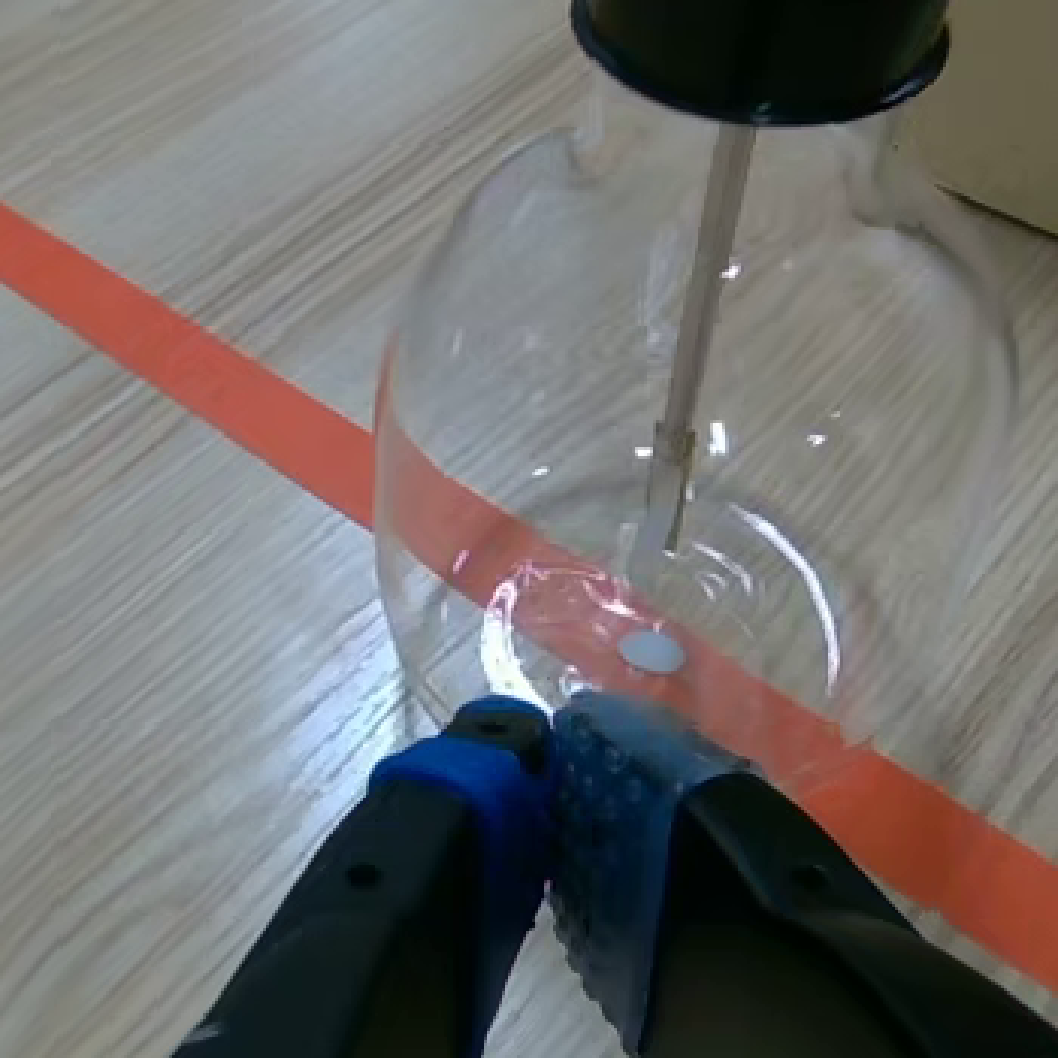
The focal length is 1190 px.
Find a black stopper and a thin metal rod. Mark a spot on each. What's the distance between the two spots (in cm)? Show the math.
Black stopper: at (720, 34), depth ≈ 11.2 cm
Thin metal rod: at (672, 457), depth ≈ 14.5 cm
Gap across the image ≈ 3.4 cm
Depth gap = 14.5 - 11.2 = 3.3 cm
Distance = √(gap across the image² + depth gap²) = √(3.4² + 3.3²) = 4.7 cm
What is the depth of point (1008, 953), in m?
0.186
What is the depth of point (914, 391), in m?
0.150
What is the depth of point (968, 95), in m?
0.269
